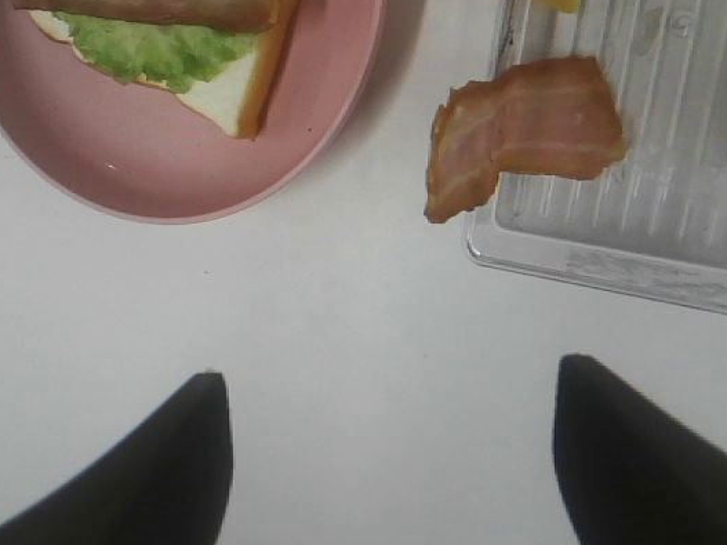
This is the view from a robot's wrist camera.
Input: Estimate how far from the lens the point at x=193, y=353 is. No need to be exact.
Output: 35 centimetres
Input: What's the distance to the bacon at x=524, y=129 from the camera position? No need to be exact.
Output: 28 centimetres
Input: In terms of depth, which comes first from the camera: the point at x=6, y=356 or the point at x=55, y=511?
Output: The point at x=55, y=511
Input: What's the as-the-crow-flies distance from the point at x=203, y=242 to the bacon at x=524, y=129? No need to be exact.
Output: 16 centimetres
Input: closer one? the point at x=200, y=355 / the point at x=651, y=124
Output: The point at x=651, y=124
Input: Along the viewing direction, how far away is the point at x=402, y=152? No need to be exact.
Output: 31 centimetres
